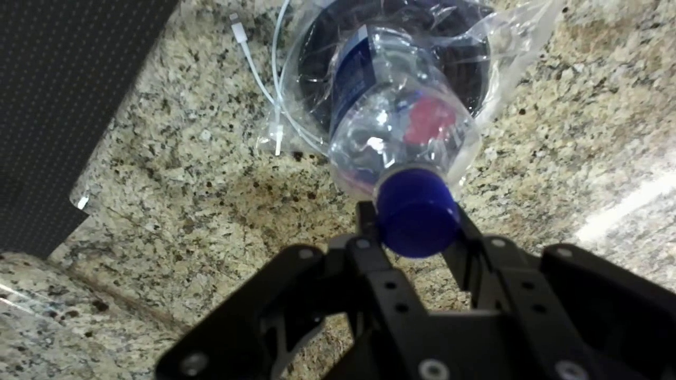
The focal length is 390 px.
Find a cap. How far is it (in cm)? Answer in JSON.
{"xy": [416, 206], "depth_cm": 13.6}
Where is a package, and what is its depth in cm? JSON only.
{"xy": [484, 41], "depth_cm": 26.4}
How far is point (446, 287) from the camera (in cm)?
40.3
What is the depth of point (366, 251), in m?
0.124
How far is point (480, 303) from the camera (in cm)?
12.4
